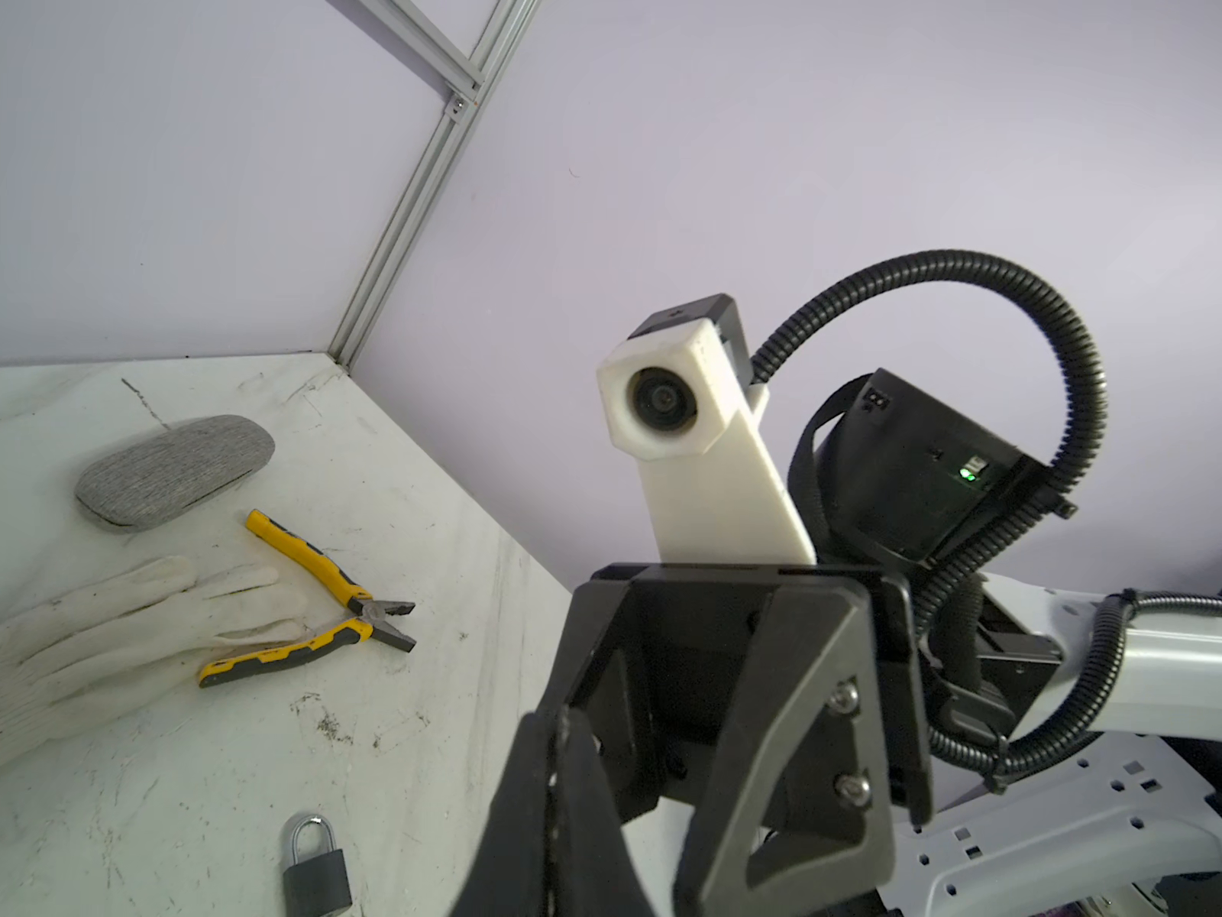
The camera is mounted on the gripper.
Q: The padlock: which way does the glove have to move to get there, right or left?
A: right
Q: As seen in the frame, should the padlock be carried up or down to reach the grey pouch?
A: up
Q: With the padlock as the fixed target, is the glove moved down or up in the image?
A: down
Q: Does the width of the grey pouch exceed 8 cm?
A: no
